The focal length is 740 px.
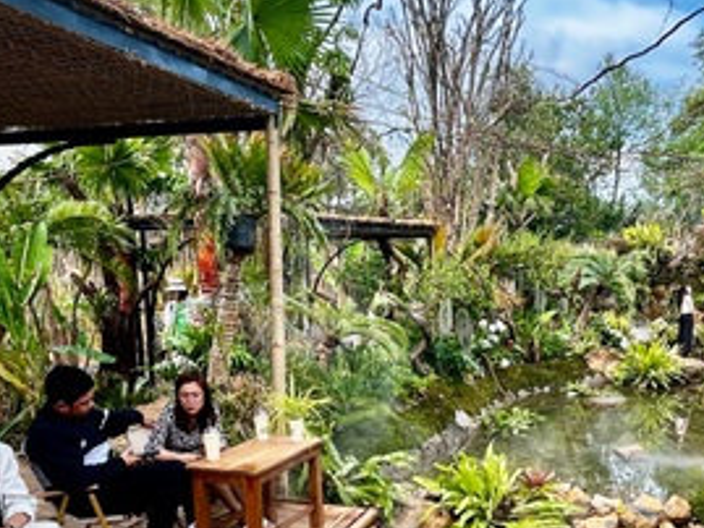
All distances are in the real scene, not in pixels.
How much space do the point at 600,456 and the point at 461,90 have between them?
26.0 ft

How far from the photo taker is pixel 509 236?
48.8 feet

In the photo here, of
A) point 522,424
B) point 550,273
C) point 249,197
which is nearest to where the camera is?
point 249,197

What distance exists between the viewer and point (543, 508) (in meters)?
6.26

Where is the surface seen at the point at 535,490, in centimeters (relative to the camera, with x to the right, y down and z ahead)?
(171, 211, 658)

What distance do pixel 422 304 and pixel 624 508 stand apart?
5.10 m

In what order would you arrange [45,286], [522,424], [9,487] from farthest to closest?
[522,424]
[45,286]
[9,487]

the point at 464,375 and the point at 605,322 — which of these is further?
the point at 605,322

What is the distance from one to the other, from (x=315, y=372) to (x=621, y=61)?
4.90 meters

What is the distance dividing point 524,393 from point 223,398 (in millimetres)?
7051

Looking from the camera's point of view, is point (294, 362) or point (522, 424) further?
point (522, 424)

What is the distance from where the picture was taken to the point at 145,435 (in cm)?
532

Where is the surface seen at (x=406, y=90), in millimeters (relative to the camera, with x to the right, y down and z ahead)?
(1125, -3318, 14479)

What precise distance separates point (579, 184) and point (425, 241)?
25.0ft

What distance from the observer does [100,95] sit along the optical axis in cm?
475

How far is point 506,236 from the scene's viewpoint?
596 inches

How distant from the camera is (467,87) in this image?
557 inches

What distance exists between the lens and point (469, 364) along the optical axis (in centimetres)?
1104

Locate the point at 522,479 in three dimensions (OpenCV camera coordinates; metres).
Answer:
(1.63, 2.06, 6.75)

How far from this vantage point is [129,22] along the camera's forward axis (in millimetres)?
3577

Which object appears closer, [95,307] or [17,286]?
[17,286]

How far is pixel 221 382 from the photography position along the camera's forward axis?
19.6 ft

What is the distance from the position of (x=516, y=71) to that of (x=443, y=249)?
438 centimetres
